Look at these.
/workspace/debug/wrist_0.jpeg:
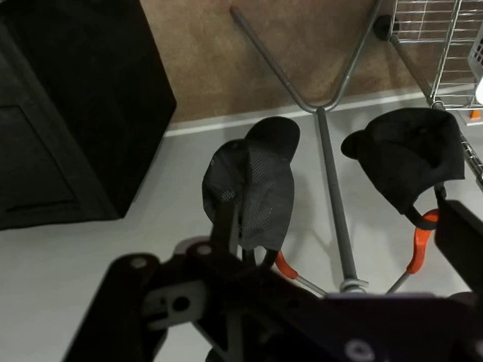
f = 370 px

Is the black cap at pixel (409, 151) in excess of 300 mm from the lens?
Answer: Yes
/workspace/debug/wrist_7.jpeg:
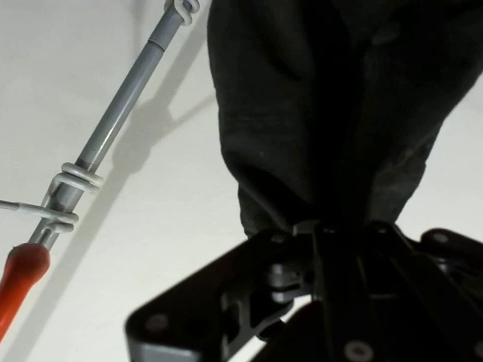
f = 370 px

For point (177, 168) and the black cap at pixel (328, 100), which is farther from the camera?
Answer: Point (177, 168)
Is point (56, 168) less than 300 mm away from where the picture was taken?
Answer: No
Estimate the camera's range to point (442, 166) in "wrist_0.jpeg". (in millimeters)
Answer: 494 mm
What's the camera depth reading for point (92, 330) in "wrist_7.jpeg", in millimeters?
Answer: 625 mm
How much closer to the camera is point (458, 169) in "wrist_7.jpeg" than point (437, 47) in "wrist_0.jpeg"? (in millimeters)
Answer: 614 mm
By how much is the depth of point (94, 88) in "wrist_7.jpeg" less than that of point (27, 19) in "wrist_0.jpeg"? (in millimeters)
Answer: 146 mm
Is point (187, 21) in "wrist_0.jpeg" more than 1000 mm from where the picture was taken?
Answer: Yes
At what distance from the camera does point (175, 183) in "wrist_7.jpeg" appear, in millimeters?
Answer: 665 mm
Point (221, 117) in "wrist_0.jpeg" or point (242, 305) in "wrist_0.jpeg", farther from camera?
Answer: Point (221, 117) in "wrist_0.jpeg"
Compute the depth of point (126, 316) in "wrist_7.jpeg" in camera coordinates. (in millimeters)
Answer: 632 mm
